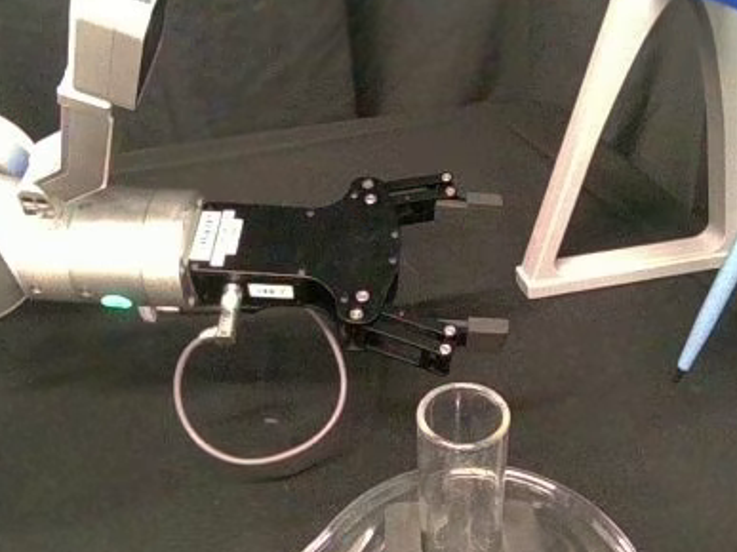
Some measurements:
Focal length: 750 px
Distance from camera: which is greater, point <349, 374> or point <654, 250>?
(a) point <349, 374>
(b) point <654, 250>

b

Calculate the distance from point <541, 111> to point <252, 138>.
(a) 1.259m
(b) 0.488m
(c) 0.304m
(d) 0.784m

c

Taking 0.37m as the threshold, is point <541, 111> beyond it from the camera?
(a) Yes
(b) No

a

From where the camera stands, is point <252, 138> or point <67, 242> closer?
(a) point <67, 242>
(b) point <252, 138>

a

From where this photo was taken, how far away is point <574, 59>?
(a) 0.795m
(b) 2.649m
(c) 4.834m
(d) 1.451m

a

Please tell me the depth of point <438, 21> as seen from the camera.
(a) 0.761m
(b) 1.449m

a

